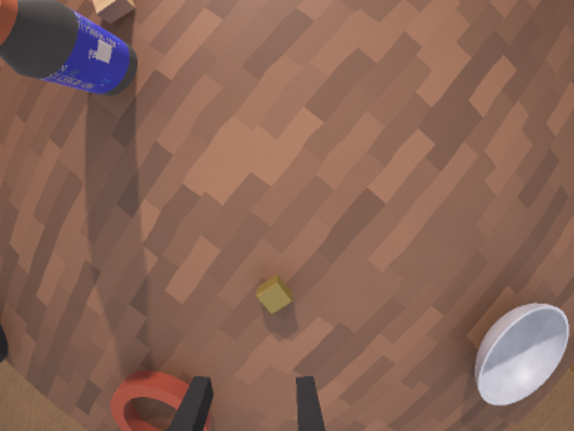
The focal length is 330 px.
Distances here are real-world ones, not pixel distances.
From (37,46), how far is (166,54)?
4.61 inches

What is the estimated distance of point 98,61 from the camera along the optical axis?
176 millimetres

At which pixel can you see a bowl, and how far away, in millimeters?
(520,353), 268 millimeters

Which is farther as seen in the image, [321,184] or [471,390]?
[471,390]

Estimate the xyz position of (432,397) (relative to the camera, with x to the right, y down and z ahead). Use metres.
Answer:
(0.151, 0.189, 0.282)

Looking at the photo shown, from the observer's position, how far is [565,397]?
1223 mm

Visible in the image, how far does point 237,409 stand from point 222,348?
76 millimetres

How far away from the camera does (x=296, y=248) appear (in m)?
0.254

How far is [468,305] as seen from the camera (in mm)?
262

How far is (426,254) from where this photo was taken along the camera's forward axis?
25.4 cm

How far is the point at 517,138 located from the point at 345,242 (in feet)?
0.595

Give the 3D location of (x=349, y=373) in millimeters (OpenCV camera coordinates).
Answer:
(57, 146, 275)

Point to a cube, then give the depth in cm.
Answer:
[274,293], 24.0 cm

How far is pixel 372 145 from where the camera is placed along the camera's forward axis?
0.239 m

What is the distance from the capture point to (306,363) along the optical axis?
0.897 ft

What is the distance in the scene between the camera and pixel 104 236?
10.01 inches

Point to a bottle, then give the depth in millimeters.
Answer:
[51, 43], 128 millimeters

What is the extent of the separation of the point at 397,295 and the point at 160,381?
23.0 cm
